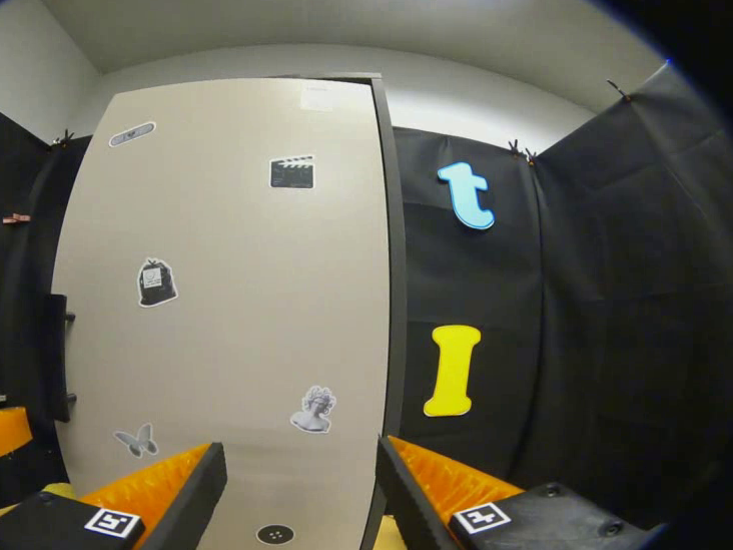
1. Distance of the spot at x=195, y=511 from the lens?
The depth is 75 mm.
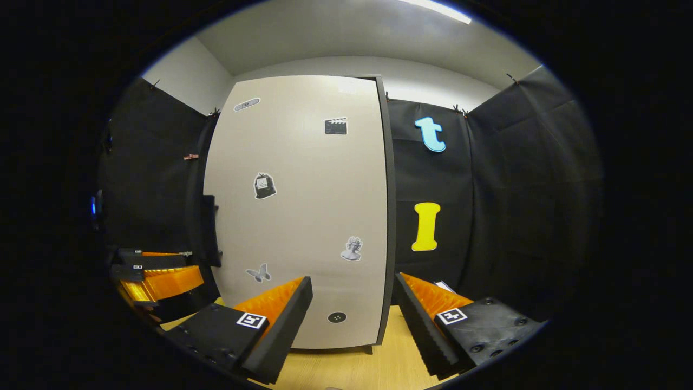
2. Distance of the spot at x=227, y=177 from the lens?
The depth is 276 mm.
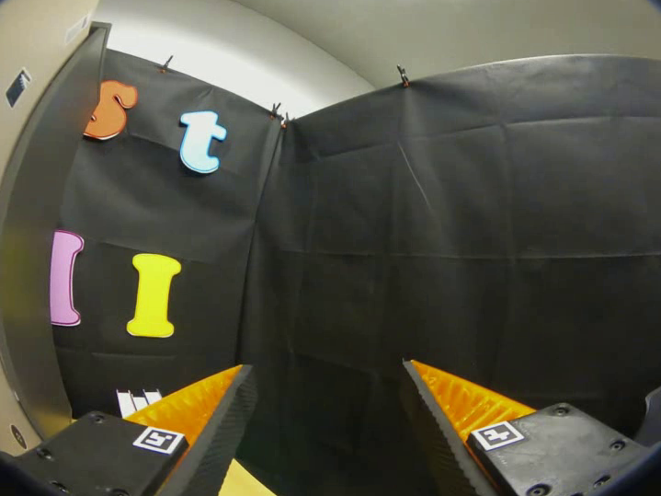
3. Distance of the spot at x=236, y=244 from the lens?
The depth is 1048 mm.
